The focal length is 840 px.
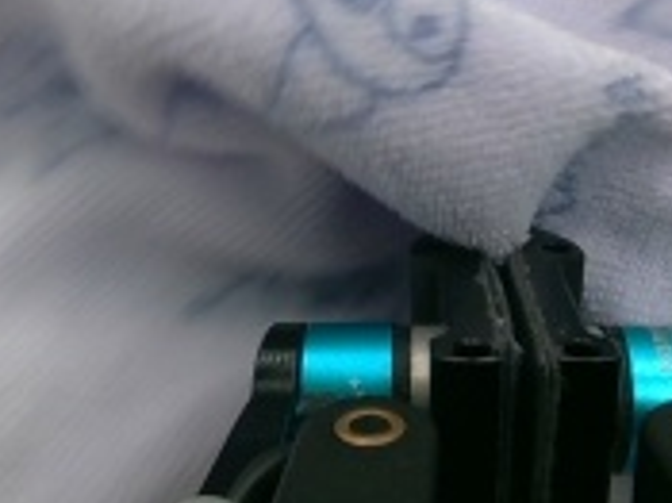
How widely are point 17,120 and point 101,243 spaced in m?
0.022

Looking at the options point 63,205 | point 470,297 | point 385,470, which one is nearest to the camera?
point 385,470

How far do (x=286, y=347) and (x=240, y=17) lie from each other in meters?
0.039

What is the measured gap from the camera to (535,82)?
9.5 cm

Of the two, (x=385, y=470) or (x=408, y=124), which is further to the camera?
(x=408, y=124)

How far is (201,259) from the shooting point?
113 millimetres

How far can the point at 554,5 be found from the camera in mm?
124

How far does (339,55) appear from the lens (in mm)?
95

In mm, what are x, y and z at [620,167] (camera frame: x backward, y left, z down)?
(-100, -35, -10)

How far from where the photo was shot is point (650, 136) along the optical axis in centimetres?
9.7

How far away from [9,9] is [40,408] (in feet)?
0.166

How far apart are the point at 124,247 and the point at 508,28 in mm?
56

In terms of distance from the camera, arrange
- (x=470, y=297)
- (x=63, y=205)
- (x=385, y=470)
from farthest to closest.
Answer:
(x=63, y=205)
(x=470, y=297)
(x=385, y=470)

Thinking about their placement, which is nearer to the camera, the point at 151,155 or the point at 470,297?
the point at 470,297

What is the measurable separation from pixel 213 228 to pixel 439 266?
0.033 m

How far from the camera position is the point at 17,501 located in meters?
0.101

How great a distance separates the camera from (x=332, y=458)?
2.60 inches

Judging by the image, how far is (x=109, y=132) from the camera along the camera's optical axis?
0.374 ft

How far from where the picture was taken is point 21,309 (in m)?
0.106

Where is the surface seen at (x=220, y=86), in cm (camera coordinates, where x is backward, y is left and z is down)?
(-9.8, 1.3, -1.9)

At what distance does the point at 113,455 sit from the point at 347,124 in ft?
0.153

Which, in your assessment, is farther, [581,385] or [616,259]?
[616,259]

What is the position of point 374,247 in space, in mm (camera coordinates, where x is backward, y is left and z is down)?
(-114, -5, -1)
